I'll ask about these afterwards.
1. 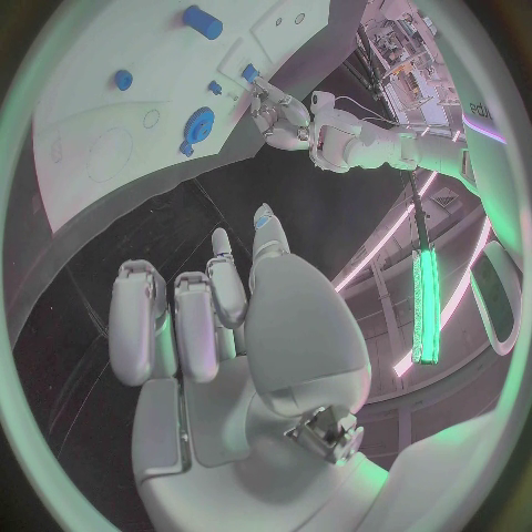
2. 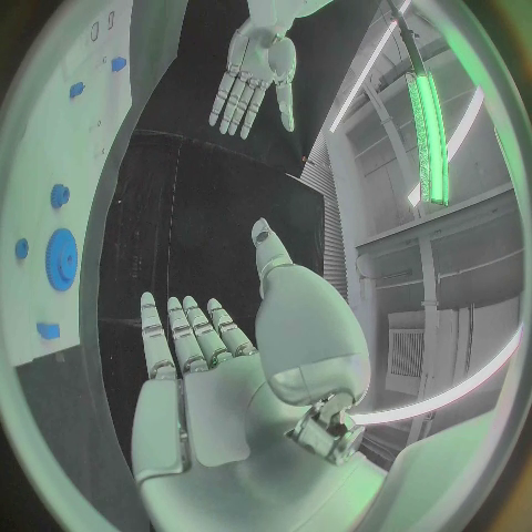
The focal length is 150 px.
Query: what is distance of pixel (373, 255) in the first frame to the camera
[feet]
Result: 6.8 feet
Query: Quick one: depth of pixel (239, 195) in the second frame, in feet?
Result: 2.6 feet
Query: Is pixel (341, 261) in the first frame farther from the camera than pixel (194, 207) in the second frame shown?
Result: Yep
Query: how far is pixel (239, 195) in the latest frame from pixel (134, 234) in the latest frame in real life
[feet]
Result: 1.9 feet
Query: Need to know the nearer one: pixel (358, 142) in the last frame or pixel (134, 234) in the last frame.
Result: Pixel (134, 234) in the last frame
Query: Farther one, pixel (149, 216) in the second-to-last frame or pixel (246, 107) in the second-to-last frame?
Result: Pixel (149, 216) in the second-to-last frame
